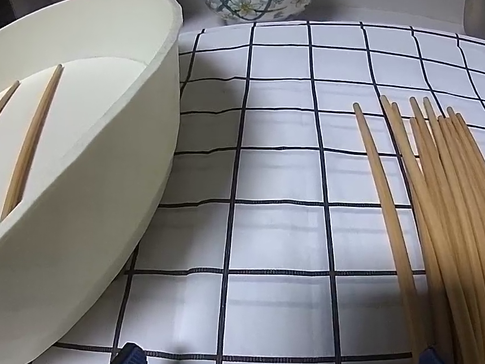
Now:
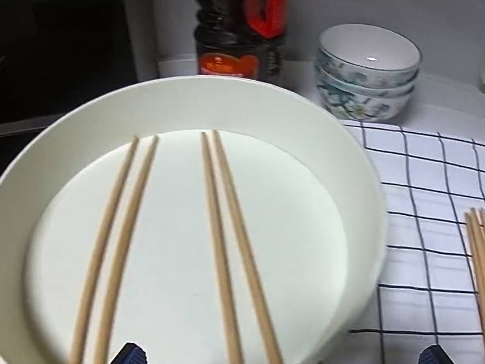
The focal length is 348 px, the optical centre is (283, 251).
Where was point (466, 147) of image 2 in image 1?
[401, 34]
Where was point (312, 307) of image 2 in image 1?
hidden
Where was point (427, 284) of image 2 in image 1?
[328, 199]
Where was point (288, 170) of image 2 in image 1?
[132, 79]
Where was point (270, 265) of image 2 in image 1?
hidden
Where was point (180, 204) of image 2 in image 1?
[8, 143]
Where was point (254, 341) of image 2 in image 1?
hidden
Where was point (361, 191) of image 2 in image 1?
hidden
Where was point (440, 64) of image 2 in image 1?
out of view
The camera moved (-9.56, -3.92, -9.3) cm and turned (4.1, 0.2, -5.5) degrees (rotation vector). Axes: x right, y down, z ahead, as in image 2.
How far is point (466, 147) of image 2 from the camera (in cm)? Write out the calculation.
Same point in image 1: (401, 34)
Lens distortion: too large to triangulate
Estimated depth ≈ 35.4 cm
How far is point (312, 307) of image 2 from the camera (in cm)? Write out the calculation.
Same point in image 1: hidden, so can't triangulate
Estimated depth ≈ 22.6 cm
